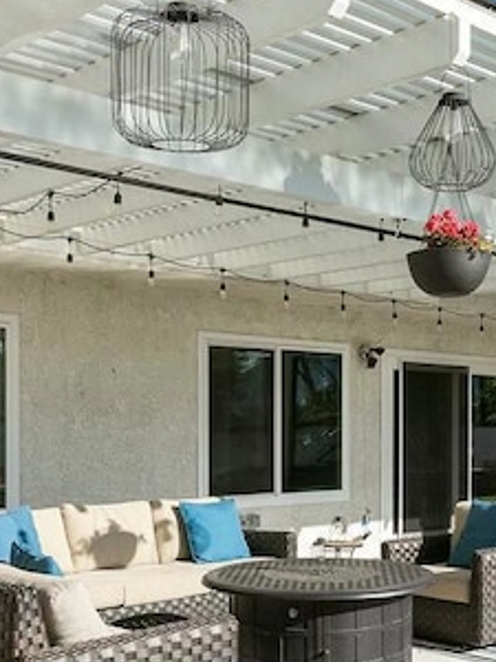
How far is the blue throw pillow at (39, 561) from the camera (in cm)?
571.5
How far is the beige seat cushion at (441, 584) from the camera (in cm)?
698.0
